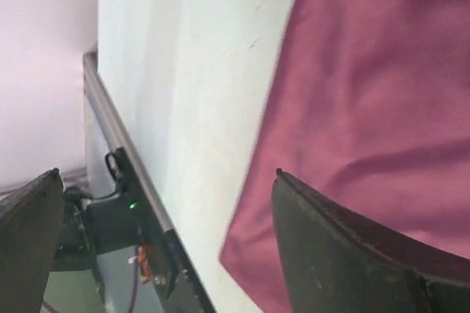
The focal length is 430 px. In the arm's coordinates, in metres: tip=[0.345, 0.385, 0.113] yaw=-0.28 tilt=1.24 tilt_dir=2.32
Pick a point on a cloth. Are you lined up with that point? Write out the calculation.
Cloth: pixel (427, 121)
Going straight down, the gripper lands at: (372, 137)
Gap right in the picture ≈ 0.022 m
Gap up in the picture ≈ 0.016 m
Picture right, in the arm's axes = (cos(yaw), sin(yaw)) = (cos(-0.28), sin(-0.28)) = (0.961, -0.276)
Picture up, in the arm's axes = (-sin(yaw), cos(yaw)) = (0.276, 0.961)
Move = gap right × picture right + gap up × picture up = 0.022 × (0.961, -0.276) + 0.016 × (0.276, 0.961) = (0.026, 0.009) m
Target = tip + move = (0.345, 0.385) + (0.026, 0.009) = (0.371, 0.394) m
Length of the move = √(0.026² + 0.009²) = 0.028 m
Lined up (within 0.02 m)? 0.028 ≥ 0.02, so no
